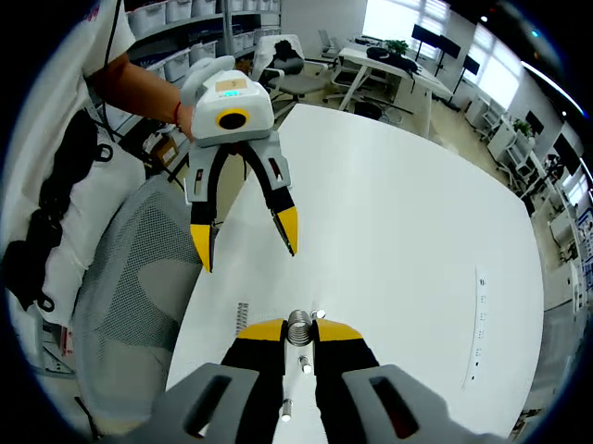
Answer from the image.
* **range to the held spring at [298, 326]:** 10.5 centimetres
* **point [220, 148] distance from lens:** 17.6 centimetres
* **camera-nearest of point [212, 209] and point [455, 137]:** point [212, 209]
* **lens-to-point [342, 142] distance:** 48.2 centimetres
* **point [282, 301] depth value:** 29.4 centimetres
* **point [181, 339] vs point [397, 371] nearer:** point [397, 371]
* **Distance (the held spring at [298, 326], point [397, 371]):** 6.7 centimetres
